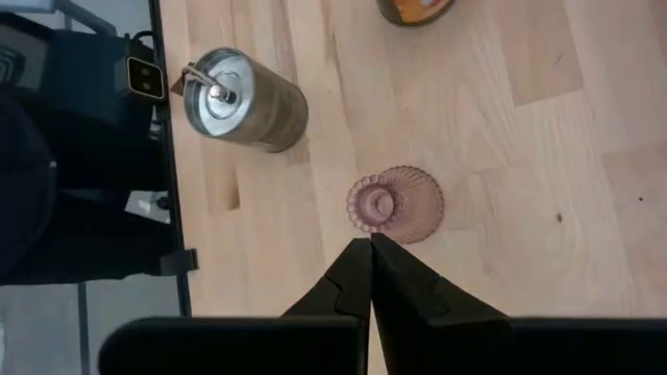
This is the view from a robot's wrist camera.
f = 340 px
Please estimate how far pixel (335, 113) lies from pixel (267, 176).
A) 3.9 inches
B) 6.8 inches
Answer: A
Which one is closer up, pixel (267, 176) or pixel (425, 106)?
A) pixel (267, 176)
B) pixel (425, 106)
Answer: B
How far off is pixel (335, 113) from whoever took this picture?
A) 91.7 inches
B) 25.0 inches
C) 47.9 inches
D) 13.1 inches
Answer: D
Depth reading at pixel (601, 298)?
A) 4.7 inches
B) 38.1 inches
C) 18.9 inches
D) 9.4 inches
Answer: D
